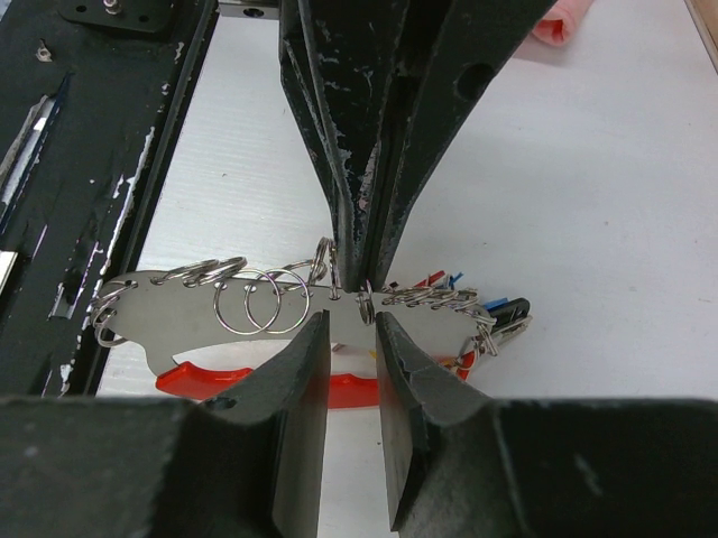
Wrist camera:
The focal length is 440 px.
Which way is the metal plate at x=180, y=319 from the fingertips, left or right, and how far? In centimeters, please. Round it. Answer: left 6 centimeters
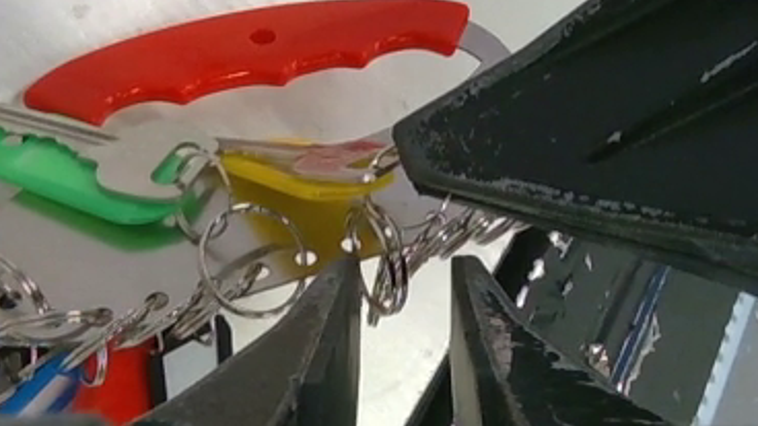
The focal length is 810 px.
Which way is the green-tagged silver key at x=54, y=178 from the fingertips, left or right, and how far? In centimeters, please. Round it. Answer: left 7 centimeters
